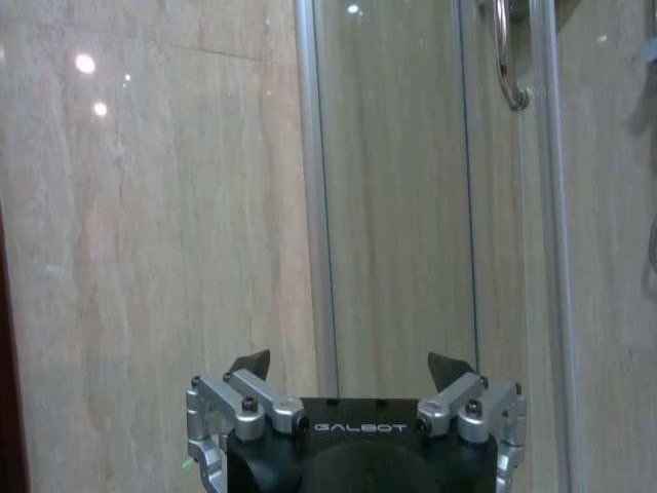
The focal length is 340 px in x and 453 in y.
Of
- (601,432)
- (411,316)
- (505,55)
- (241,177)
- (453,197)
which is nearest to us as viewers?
(505,55)

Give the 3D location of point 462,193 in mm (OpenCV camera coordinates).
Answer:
(175, -57, 452)

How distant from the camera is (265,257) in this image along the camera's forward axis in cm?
71.2

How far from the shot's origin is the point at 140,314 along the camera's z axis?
59.5 centimetres

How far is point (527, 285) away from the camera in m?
0.409

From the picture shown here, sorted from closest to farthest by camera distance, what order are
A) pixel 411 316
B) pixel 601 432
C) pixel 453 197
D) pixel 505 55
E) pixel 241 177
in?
pixel 505 55
pixel 453 197
pixel 411 316
pixel 241 177
pixel 601 432

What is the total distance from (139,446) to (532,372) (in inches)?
25.12

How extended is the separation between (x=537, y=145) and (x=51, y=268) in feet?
2.341

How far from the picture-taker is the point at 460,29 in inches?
17.01

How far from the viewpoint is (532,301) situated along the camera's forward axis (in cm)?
40.7

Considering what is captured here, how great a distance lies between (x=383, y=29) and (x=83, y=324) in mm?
620

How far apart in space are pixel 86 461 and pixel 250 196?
0.446m

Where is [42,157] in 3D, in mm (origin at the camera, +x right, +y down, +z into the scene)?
(-460, -109, 528)

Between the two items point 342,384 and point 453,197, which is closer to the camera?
point 453,197

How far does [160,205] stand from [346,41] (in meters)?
0.422

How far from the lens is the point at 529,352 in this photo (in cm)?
41.1

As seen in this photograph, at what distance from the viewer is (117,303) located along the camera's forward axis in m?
0.578

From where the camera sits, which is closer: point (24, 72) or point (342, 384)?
point (24, 72)

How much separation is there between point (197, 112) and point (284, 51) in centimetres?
21.8

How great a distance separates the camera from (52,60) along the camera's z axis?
0.534 metres

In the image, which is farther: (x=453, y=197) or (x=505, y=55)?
(x=453, y=197)

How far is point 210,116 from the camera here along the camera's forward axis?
654mm

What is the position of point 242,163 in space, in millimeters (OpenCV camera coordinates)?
(-185, -132, 686)
